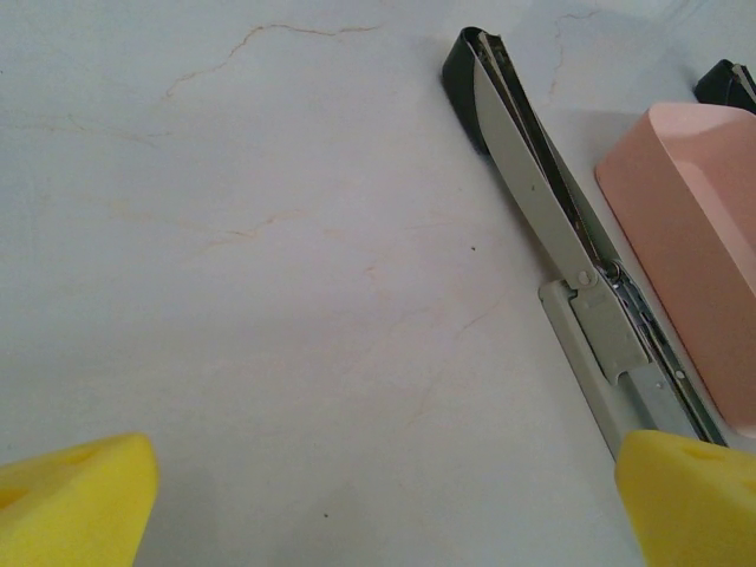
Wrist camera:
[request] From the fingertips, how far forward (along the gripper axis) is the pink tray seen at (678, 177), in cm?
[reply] 15.5 cm
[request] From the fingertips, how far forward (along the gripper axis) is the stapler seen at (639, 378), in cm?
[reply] 7.9 cm
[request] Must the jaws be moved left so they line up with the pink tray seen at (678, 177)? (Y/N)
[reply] N
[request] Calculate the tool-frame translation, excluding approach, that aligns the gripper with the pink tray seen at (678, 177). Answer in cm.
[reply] Right 14.3 cm, up 2.1 cm
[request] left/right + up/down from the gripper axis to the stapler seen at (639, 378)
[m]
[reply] Right 0.101 m, down 0.041 m
